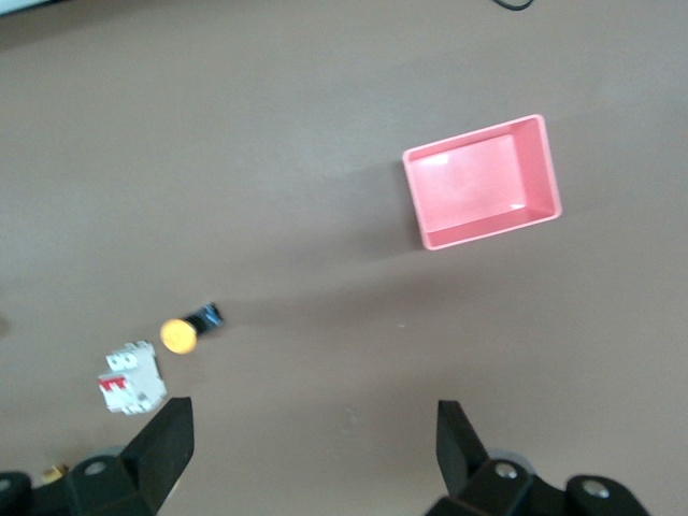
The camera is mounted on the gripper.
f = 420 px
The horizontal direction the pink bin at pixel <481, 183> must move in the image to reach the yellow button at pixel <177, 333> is left.
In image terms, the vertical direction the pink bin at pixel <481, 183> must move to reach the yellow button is down.
